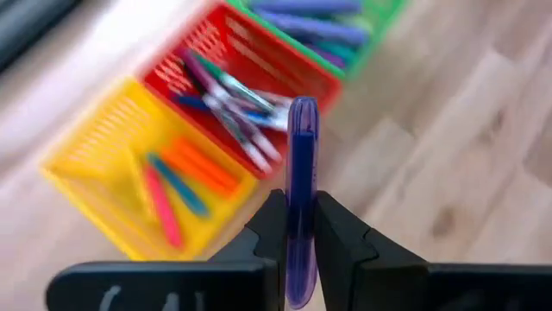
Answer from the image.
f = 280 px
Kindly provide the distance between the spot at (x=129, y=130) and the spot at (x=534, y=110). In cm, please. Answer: They're about 42.8cm apart.
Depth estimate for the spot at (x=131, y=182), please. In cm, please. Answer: I'd say 28.2cm.
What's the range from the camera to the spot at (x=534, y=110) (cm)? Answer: Maybe 29.8cm.
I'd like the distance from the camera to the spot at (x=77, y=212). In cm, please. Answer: Around 28.0cm.
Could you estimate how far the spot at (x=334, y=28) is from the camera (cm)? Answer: Approximately 28.2cm.
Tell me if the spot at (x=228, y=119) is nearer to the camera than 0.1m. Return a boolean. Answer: false
